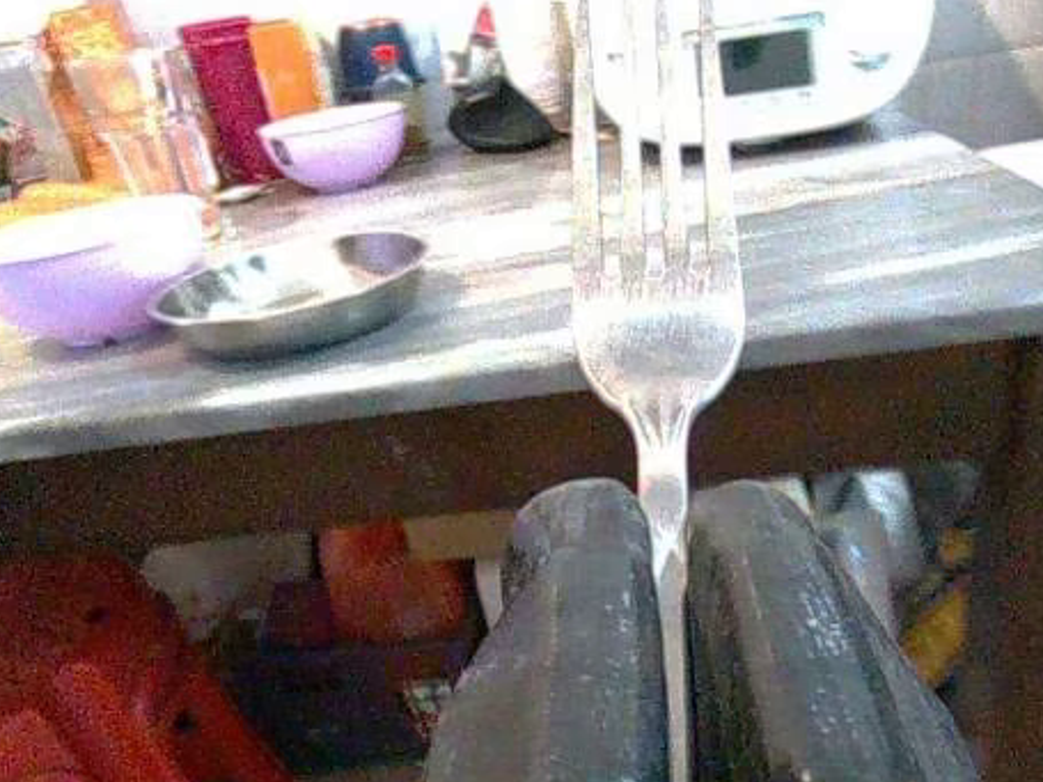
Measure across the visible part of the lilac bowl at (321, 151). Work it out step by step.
True size ≈ 12.0 cm
Edges: (273, 160), (402, 138)
Size in the image = √((402 - 273)² + (160 - 138)²) = 131 px
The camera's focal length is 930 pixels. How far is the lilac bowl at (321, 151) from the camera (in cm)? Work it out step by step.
Distance from the camera = focal length × true size / size in the image = 930 × 12.0 / 131 = 85.2 cm
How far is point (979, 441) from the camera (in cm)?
46.0
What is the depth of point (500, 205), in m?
0.72
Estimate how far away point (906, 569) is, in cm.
98.3
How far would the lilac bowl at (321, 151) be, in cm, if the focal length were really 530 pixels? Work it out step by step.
Distance from the camera = focal length × true size / size in the image = 530 × 12.0 / 131 = 48.5 cm
